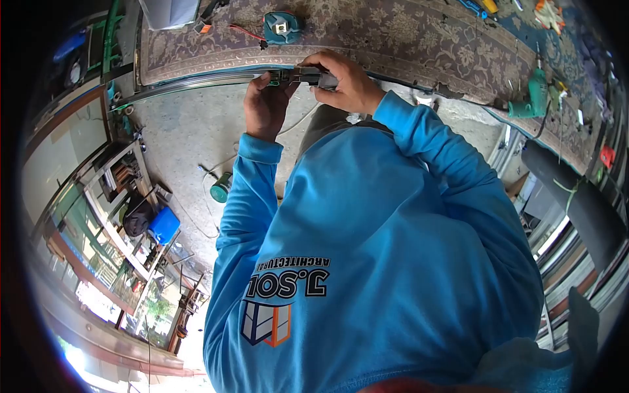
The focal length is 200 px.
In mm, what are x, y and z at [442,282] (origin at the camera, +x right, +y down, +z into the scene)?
(93, 76, 142)

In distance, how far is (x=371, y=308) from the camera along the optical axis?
5.69 inches

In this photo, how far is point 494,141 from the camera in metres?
1.124

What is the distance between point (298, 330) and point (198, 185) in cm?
191.7

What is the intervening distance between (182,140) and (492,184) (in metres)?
1.927

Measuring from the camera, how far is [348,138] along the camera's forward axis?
12.45 inches

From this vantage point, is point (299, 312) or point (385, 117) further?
point (385, 117)

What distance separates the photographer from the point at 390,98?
0.924ft

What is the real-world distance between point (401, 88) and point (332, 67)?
978 millimetres

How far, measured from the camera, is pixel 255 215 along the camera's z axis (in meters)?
0.321

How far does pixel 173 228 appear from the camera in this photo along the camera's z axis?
71.28 inches

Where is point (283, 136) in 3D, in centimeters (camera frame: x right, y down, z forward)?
(-32.7, -37.5, 128.5)

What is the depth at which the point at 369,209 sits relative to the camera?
233 millimetres

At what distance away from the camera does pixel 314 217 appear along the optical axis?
0.794 ft

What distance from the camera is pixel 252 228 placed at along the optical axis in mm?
314

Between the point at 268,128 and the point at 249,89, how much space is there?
2.98 inches

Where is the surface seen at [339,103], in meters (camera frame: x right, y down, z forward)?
(0.010, -0.134, 0.283)

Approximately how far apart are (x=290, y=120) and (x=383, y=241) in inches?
47.02

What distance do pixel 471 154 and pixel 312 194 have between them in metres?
0.252

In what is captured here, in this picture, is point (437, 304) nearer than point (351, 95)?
Yes
